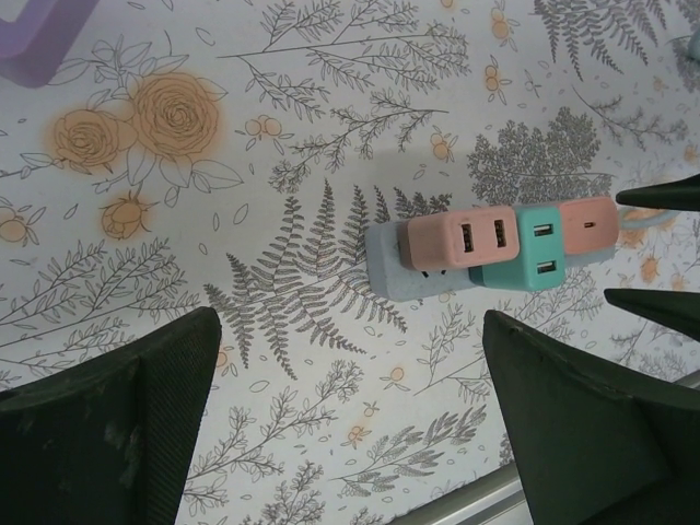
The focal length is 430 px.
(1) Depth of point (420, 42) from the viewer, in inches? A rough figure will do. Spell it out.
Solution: ten inches
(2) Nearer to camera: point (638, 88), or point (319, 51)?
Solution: point (319, 51)
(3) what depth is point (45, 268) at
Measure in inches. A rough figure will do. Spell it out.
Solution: eight inches
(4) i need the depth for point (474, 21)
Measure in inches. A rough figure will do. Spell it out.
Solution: eleven inches
